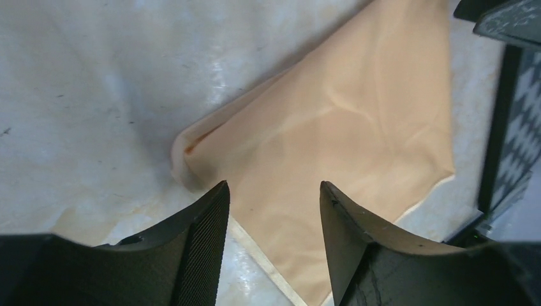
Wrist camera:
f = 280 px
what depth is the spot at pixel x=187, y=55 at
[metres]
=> 0.135m
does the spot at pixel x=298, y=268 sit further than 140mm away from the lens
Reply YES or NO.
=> YES
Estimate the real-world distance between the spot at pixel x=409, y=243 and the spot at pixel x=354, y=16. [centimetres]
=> 16.6cm
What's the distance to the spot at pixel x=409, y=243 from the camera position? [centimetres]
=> 6.9cm
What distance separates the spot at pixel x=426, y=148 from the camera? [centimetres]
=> 31.1cm
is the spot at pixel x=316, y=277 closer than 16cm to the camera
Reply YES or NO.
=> NO
